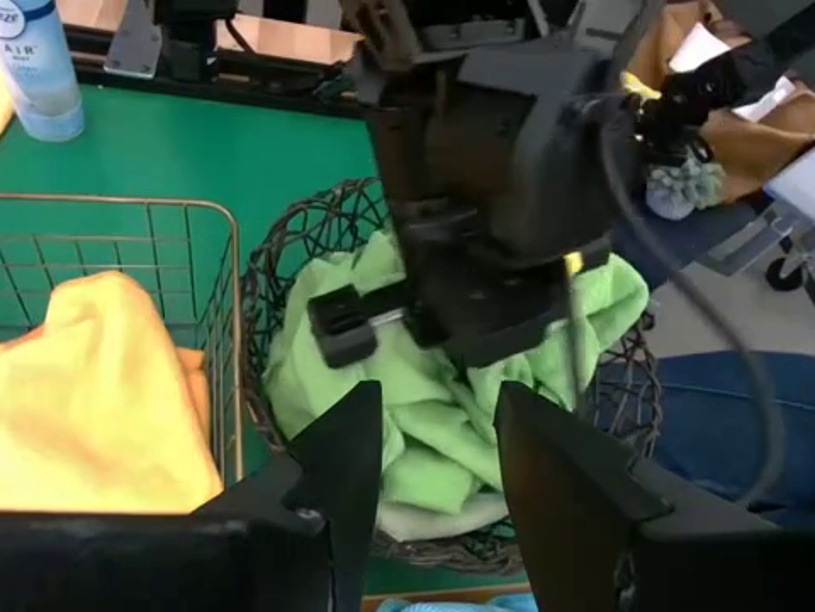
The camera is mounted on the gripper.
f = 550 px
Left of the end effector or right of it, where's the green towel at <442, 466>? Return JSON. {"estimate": "right"}
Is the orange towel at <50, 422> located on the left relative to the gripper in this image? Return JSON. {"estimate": true}
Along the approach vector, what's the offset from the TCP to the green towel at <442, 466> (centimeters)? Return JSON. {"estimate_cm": 17.2}
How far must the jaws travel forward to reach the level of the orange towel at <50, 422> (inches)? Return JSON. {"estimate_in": 6.7}
